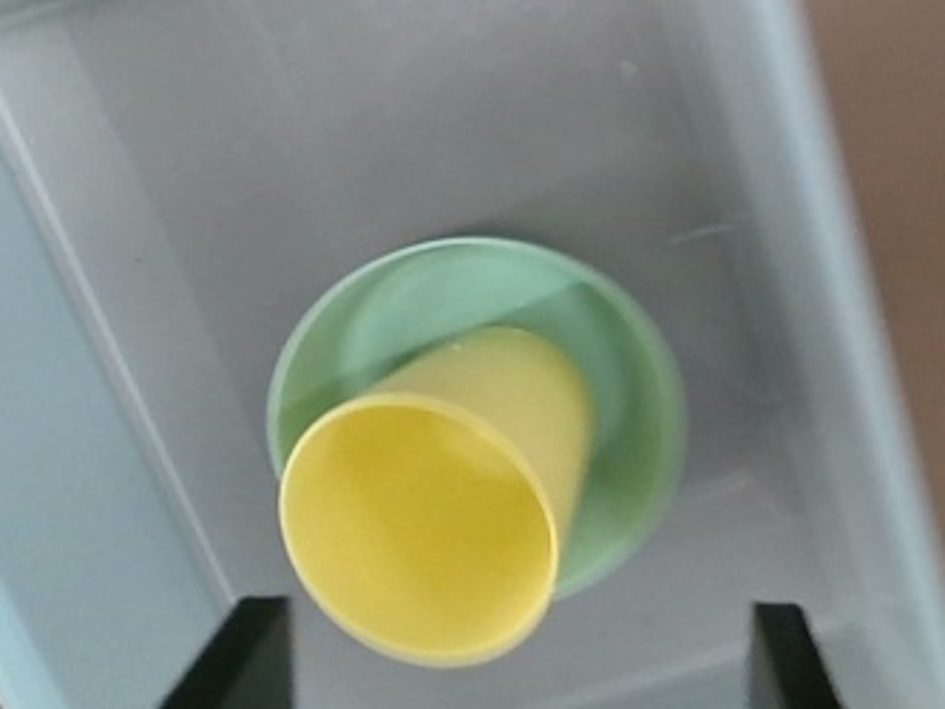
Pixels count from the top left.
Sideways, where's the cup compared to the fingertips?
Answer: Left: 3.4 centimeters.
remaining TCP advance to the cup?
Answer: 13.1 centimeters.
